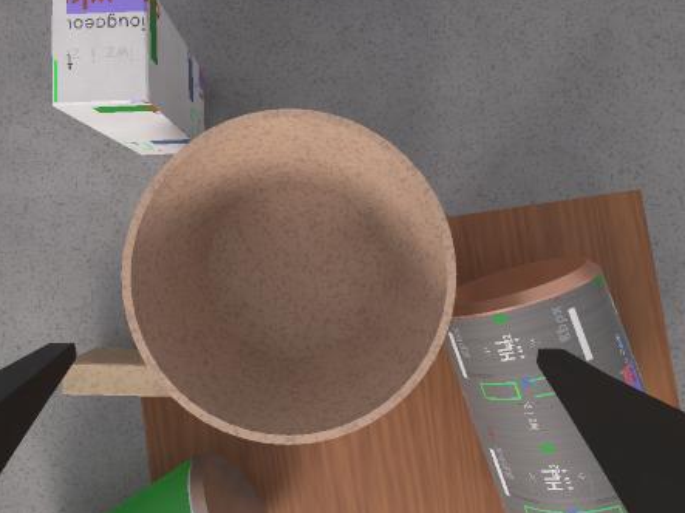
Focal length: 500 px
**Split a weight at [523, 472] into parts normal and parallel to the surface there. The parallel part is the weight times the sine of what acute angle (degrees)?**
53°.

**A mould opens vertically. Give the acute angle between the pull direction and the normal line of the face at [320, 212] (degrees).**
0°.

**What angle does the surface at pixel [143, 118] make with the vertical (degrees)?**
0°.

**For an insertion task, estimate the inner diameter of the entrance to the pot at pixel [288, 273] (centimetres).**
12.3 cm.

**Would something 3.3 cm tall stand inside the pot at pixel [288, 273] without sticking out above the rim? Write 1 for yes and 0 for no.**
1

